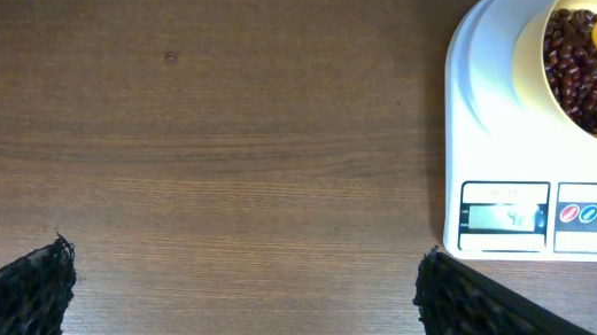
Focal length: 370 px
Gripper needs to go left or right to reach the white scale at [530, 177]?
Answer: right
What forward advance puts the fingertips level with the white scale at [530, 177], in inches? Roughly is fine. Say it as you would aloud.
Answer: seven inches
